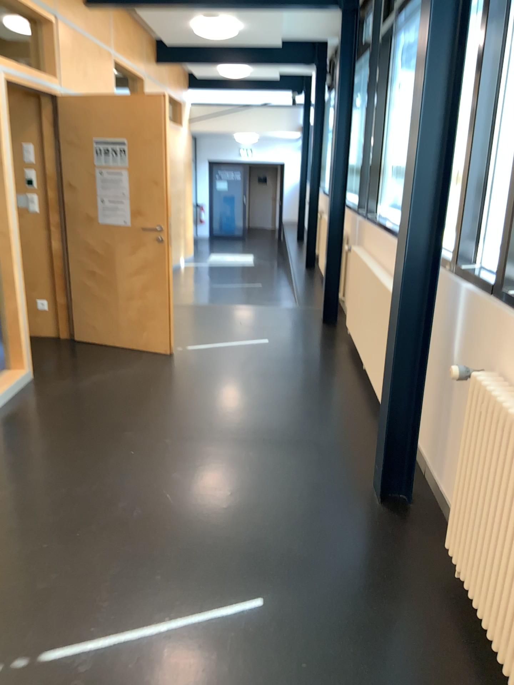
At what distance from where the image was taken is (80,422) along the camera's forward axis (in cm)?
348

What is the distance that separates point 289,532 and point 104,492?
92 cm

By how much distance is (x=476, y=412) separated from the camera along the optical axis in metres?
2.01

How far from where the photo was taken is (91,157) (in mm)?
4559

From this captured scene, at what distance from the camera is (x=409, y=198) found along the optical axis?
2.43m

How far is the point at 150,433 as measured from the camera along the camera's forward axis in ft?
11.1

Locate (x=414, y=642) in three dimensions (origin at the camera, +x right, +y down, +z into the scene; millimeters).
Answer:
(541, 1046, 1947)

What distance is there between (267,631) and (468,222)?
6.47ft

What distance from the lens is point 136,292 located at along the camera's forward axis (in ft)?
15.6

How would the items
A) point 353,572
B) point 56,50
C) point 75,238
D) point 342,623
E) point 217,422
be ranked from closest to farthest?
point 342,623
point 353,572
point 217,422
point 56,50
point 75,238

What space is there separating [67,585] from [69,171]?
11.4 feet

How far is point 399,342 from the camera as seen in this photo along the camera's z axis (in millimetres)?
2555

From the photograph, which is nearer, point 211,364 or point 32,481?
point 32,481

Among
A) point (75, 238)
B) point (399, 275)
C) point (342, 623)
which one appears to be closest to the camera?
point (342, 623)

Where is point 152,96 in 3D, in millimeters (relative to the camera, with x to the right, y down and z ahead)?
(-779, -1800, 4312)

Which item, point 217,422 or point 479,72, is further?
point 217,422

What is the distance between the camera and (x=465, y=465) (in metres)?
2.08

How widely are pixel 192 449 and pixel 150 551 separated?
2.92 ft

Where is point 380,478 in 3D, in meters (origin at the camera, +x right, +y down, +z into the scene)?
(0.60, 0.70, 2.78)

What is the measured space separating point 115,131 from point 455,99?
2.89 m

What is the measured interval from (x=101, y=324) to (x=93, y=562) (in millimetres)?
2945

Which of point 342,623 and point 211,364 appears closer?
point 342,623

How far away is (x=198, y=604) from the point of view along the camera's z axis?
2.08 meters
